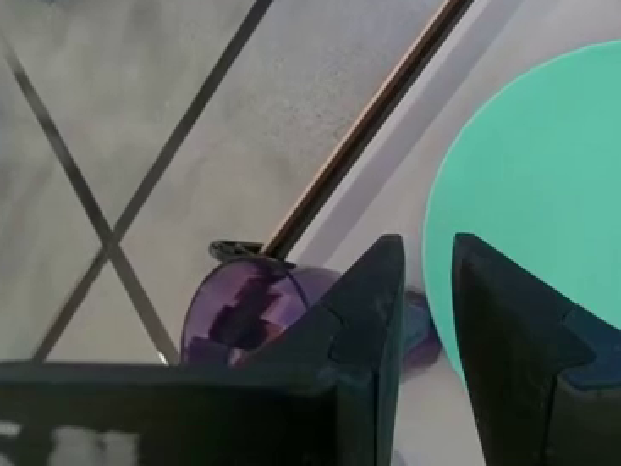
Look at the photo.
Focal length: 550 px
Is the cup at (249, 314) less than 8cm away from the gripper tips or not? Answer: no
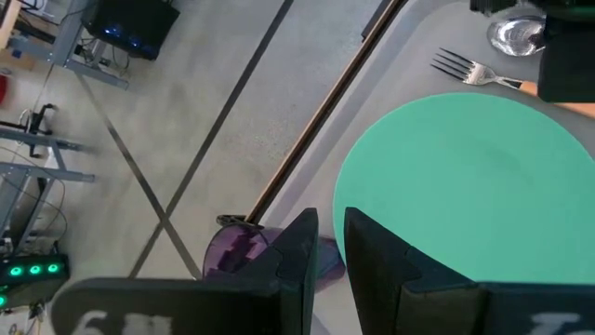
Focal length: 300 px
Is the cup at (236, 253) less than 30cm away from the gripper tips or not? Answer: yes
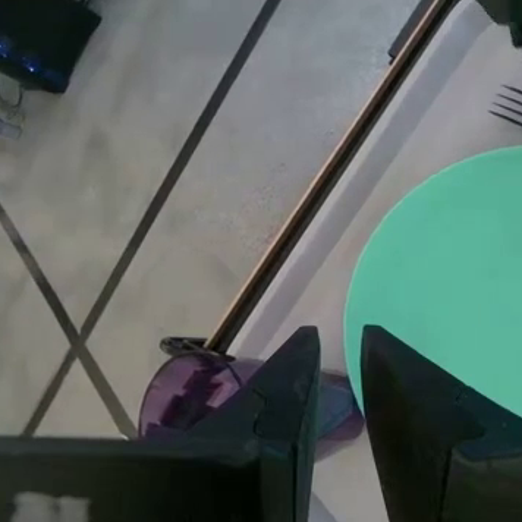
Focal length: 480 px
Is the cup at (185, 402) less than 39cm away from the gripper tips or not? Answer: yes
